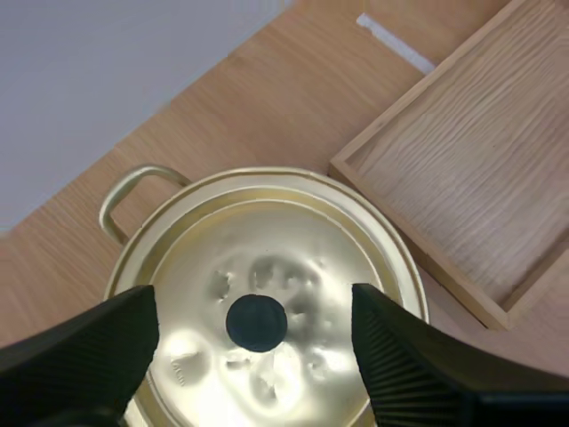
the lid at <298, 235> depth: 19 cm
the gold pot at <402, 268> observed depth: 18 cm
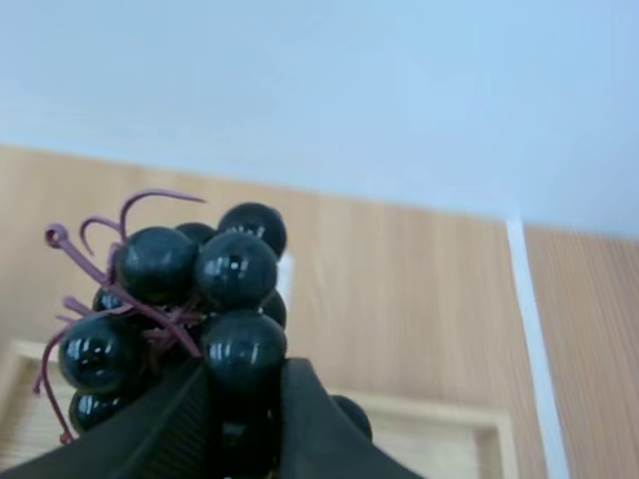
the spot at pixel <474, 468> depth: 26 cm
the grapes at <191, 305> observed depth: 12 cm
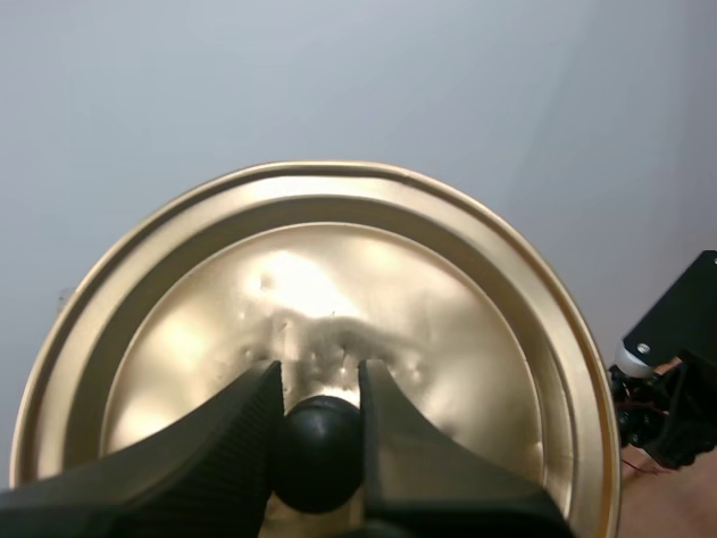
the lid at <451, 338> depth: 15 cm
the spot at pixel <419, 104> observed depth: 47 cm
